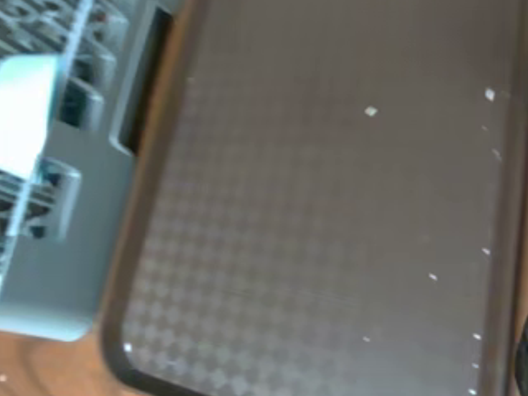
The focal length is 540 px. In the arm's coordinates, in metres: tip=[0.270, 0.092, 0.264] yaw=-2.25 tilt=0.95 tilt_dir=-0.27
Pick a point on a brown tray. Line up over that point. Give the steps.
Brown tray: at (311, 304)
Where the gripper would land: (473, 383)
Error right in the image ≈ -0.098 m
Error up in the image ≈ 0.052 m
Image right, in the arm's axes = (cos(yaw), sin(yaw)) = (cos(-2.25), sin(-2.25)) = (-0.628, -0.778)
Image up, in the arm's axes = (-sin(yaw), cos(yaw)) = (0.778, -0.628)
Move = error right * image right + error up * image up = -0.098 * (-0.628, -0.778) + 0.052 * (0.778, -0.628) = (0.102, 0.044) m
Goal = tip + move = (0.270, 0.092) + (0.102, 0.044) = (0.372, 0.136) m
Length of the move = sqrt(0.102^2 + 0.044^2) = 0.111 m
Lined up already (within 0.02 m)? 0.111 >= 0.02, so no
